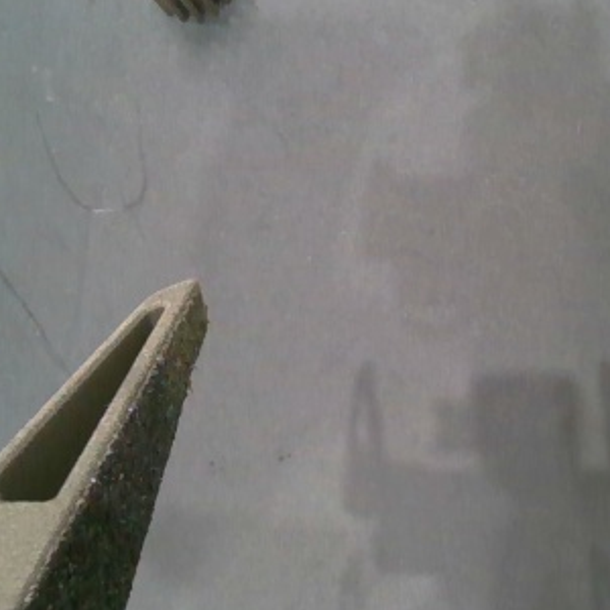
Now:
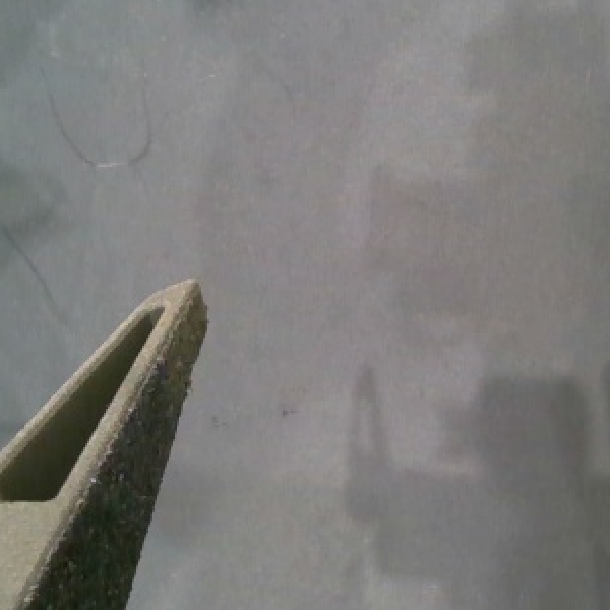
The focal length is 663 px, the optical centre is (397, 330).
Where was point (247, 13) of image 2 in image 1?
[241, 60]
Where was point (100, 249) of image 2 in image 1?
[97, 294]
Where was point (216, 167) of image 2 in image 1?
[212, 214]
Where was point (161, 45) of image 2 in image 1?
[156, 91]
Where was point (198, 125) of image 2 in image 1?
[193, 171]
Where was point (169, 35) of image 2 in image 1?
[164, 81]
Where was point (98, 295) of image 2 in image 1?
[95, 341]
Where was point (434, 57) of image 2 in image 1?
[426, 106]
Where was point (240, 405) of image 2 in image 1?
[238, 450]
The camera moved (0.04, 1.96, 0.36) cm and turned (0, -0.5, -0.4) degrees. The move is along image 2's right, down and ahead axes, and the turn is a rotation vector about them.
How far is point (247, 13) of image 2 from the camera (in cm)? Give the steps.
Match in image 1: (241, 60)
Lens distortion: small
Without the rotation = (241, 60) rotated by (0, 0.5, 0.4) degrees = (249, 59)
Shift in y = 59 − 13 = 46 px
Pixels from centre = 59 − 330 = -271 px
Depth = (focal length × move down − pixels from centre × move ahead) ÷ shift = (663 × 1.96 − (-271) × 0.36) ÷ 46 = (1299.48 − (-97.56)) ÷ 46 = 1397.04 ÷ 46 = 30.4 cm
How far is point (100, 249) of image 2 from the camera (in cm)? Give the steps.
Match in image 1: (97, 294)
Lens distortion: small
Without the rotation = (97, 294) rotated by (0, 0.5, 0.4) degrees = (104, 292)
Shift in y = 292 − 249 = 43 px
Pixels from centre = 292 − 330 = -38 px
Depth = (focal length × move down − pixels from centre × move ahead) ÷ shift = (663 × 1.96 − (-38) × 0.36) ÷ 43 = (1299.48 − (-13.68)) ÷ 43 = 1313.16 ÷ 43 = 30.5 cm
